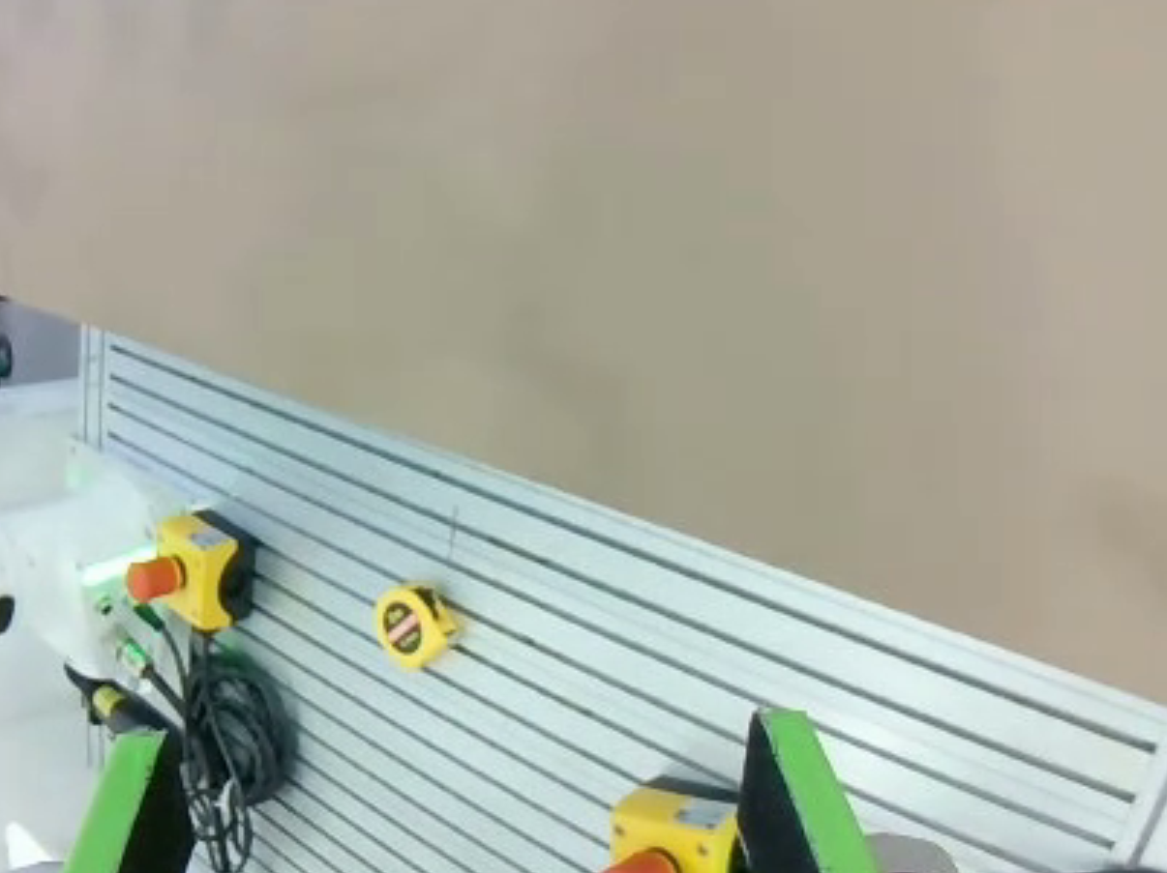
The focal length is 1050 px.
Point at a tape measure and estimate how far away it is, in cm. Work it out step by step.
Pixel: (419, 627)
Endpoints: (390, 593), (437, 656)
Apparent size = sqrt((437 - 390)^2 + (656 - 593)^2) = 79 px
Real size ≈ 5.7 cm
Distance = focal length * real size / apparent size = 1050 * 5.7 / 79 = 75.8 cm
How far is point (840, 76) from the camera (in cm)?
37.2
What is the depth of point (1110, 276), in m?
0.316
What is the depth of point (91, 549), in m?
0.924
